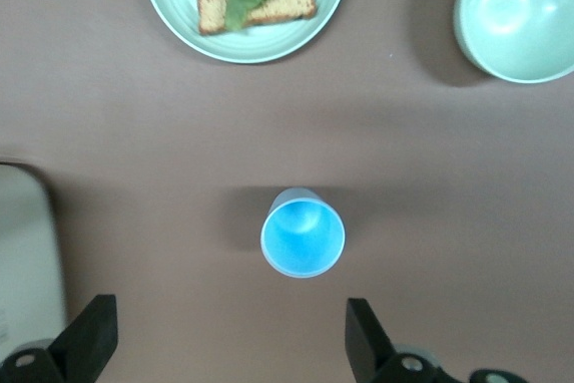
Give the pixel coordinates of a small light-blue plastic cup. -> (x=303, y=232)
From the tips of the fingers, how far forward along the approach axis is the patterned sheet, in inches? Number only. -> No patterned sheet visible.
